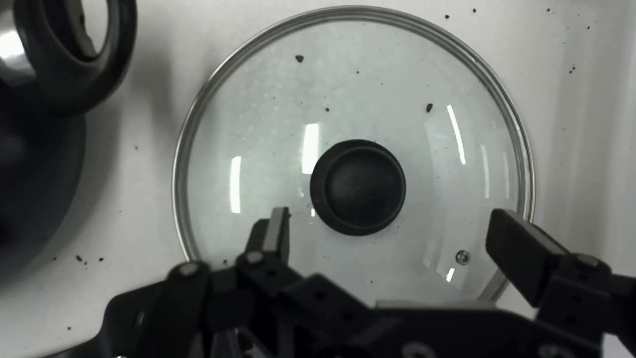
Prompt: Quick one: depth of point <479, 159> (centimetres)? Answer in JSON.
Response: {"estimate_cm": 26.2}

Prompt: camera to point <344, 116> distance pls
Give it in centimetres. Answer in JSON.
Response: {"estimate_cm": 26.3}

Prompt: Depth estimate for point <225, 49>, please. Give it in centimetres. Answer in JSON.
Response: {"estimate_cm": 26.5}

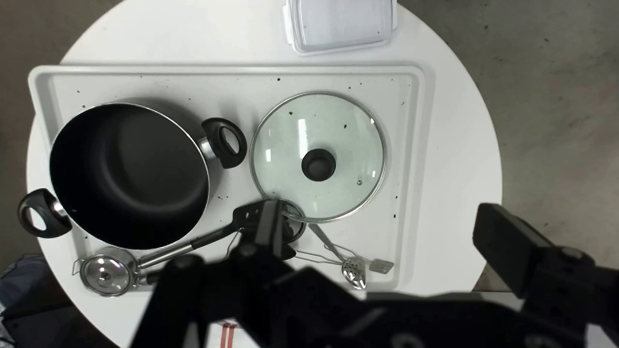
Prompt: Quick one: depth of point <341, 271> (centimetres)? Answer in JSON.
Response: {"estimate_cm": 72.6}

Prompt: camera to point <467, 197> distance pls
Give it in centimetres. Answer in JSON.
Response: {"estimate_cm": 67.3}

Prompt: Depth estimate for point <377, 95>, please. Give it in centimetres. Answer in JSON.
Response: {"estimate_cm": 61.1}

